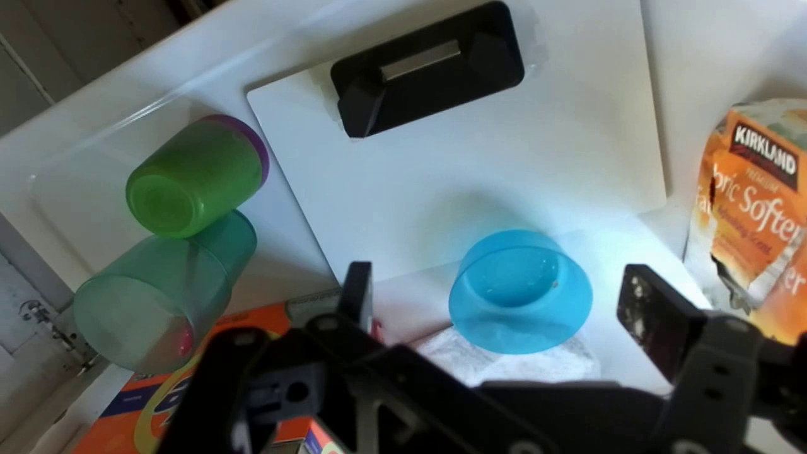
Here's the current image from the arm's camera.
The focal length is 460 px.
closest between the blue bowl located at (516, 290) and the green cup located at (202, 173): green cup
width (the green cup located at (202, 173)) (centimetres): 7
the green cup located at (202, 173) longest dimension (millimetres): 117
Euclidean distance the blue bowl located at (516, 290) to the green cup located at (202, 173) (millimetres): 289
